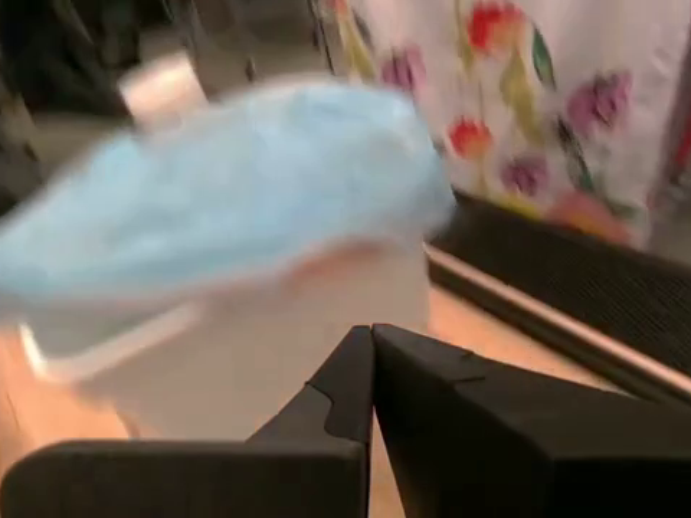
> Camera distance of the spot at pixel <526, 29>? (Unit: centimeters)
112.4 cm
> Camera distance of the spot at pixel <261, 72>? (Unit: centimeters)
319.0 cm
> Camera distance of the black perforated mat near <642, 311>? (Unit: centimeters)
74.1 cm
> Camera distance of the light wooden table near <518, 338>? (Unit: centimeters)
48.2 cm
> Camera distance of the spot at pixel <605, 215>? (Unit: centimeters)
126.9 cm
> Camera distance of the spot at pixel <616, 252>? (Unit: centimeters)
83.3 cm
